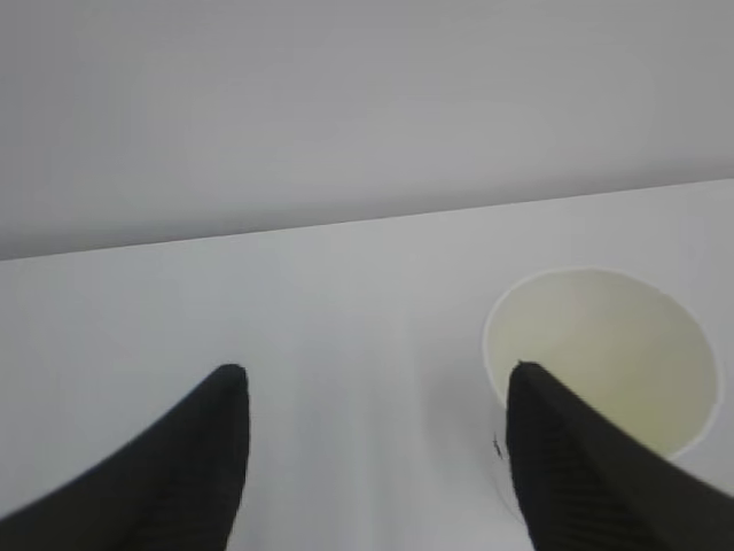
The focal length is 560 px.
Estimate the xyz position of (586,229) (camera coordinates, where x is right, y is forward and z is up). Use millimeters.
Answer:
(161, 417, 20)

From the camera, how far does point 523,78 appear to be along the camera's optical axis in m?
0.38

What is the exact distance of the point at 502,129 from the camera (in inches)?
16.03

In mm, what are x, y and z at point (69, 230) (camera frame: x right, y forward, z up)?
(-236, 451, 21)

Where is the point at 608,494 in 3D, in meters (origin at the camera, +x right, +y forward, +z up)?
(0.032, 0.075, -0.031)

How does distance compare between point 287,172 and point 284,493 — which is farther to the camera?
point 287,172

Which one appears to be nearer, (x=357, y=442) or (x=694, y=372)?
(x=694, y=372)

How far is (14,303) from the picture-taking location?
0.42 meters

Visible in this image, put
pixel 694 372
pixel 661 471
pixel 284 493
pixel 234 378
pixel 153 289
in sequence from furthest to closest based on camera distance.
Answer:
pixel 153 289 > pixel 284 493 > pixel 694 372 > pixel 234 378 > pixel 661 471

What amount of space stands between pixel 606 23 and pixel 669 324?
216 millimetres

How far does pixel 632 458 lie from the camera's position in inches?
3.17

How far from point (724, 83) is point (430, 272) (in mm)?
240

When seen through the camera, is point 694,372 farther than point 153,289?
No

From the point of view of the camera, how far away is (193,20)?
1.086 ft

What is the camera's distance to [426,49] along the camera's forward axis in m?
0.36

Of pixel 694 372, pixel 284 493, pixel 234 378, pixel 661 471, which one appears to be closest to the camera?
pixel 661 471

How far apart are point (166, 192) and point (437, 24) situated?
231 millimetres

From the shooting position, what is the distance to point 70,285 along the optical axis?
0.42m

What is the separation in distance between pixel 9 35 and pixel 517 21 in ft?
0.98

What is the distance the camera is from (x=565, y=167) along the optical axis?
440 mm

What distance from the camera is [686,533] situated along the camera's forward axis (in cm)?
6.5

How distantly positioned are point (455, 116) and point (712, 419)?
26.1 cm

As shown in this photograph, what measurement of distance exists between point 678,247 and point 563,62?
0.499 ft
